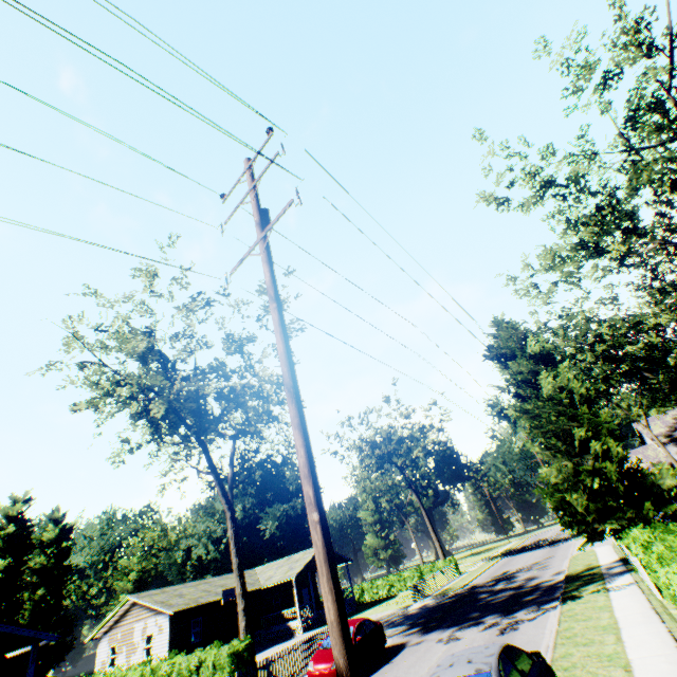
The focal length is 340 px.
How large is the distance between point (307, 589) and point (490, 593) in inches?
1040

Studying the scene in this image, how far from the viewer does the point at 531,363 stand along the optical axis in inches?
889

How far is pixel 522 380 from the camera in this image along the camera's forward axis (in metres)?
23.5

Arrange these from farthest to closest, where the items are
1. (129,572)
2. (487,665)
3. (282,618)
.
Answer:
(129,572), (282,618), (487,665)

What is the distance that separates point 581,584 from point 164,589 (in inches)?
1359

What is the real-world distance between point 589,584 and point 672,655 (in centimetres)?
1081

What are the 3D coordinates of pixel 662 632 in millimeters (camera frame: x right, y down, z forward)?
(8867, 8028, 9258)

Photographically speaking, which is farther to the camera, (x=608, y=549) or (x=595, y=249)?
(x=608, y=549)

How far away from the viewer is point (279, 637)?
33.8 metres

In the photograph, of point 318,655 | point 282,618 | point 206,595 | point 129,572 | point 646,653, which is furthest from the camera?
point 129,572

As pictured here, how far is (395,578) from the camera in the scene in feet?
137

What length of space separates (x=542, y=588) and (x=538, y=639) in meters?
9.72

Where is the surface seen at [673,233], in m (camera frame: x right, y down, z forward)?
(21.13, -6.64, 21.36)

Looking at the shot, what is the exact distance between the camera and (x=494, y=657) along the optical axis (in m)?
6.30

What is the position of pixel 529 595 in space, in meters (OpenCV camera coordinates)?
(10.65, 14.30, 18.88)

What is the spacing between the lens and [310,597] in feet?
133

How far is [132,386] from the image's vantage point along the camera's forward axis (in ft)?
68.4

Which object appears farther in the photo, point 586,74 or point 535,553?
point 535,553

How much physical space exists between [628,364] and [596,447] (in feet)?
82.5

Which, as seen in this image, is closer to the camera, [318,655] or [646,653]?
[646,653]

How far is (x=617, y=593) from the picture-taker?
45.3 ft

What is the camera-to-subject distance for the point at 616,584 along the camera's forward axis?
50.0 ft

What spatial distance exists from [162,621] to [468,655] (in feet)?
105
